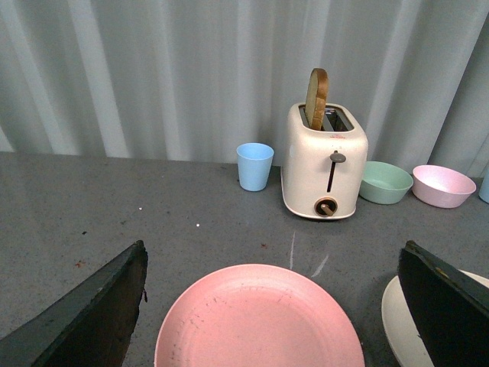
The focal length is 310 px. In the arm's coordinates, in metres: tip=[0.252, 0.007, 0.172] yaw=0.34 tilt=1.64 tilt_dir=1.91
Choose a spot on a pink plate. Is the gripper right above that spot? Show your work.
Pink plate: pixel (260, 320)
Spot straight below the gripper: below the picture
Gap right in the picture ≈ 0.019 m
Gap up in the picture ≈ 0.197 m
Picture right, in the arm's axes = (cos(yaw), sin(yaw)) = (cos(0.34), sin(0.34)) = (0.943, 0.333)
Picture up, in the arm's axes = (-sin(yaw), cos(yaw)) = (-0.333, 0.943)
Move = gap right · picture right + gap up · picture up = 0.019 · (0.943, 0.333) + 0.197 · (-0.333, 0.943) = (-0.048, 0.192) m
Goal = tip + move = (0.252, 0.007) + (-0.048, 0.192) = (0.204, 0.199) m
Length of the move = √((-0.048)² + 0.192²) = 0.198 m
Lined up (within 0.02 m)? 0.198 ≥ 0.02, so no
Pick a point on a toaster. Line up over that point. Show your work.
Toaster: pixel (325, 164)
Spot straight below the gripper: below the picture
Gap right in the picture ≈ 0.128 m
Gap up in the picture ≈ 0.389 m
Picture right, in the arm's axes = (cos(yaw), sin(yaw)) = (cos(0.34), sin(0.34)) = (0.943, 0.333)
Picture up, in the arm's axes = (-sin(yaw), cos(yaw)) = (-0.333, 0.943)
Move = gap right · picture right + gap up · picture up = 0.128 · (0.943, 0.333) + 0.389 · (-0.333, 0.943) = (-0.009, 0.409) m
Goal = tip + move = (0.252, 0.007) + (-0.009, 0.409) = (0.243, 0.416) m
Length of the move = √((-0.009)² + 0.409²) = 0.409 m
Lined up before moving (within 0.02 m)? 0.409 ≥ 0.02, so no
